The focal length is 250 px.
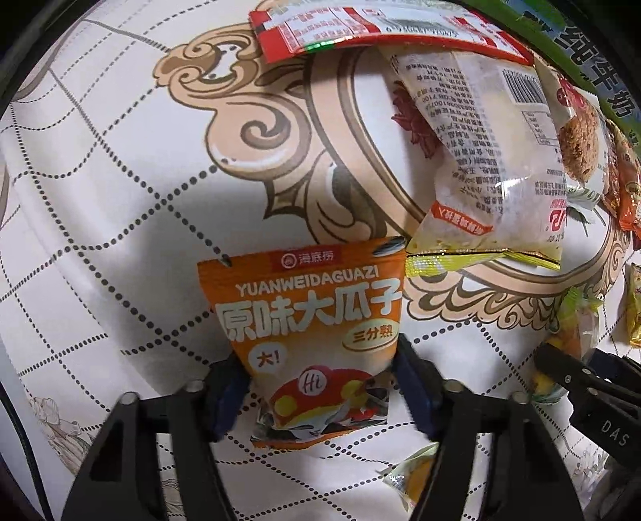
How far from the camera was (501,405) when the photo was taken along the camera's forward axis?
0.060m

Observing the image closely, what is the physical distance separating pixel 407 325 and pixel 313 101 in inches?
4.31

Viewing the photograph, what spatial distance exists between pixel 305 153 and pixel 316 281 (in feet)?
0.168

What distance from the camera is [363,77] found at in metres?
0.083

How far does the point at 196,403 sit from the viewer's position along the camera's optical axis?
0.206 ft

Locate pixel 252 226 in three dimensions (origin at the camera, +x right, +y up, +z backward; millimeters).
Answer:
(-29, 19, -95)

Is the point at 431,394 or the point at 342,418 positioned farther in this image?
the point at 342,418

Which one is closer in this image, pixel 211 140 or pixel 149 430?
pixel 149 430

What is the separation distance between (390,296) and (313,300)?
1.07 inches

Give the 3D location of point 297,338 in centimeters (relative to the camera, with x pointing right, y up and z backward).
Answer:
(-1.0, -2.3, -8.7)

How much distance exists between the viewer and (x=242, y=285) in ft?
0.253

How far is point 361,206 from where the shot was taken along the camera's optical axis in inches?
3.80

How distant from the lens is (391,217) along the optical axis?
0.322 ft

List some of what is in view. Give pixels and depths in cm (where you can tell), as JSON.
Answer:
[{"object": "orange sunflower seed packet", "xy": [309, 321], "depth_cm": 8.5}, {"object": "patterned tabletop", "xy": [120, 180]}]

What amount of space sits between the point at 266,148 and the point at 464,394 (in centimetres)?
11.7

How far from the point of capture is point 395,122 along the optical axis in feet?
0.291

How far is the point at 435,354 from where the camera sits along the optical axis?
0.393ft
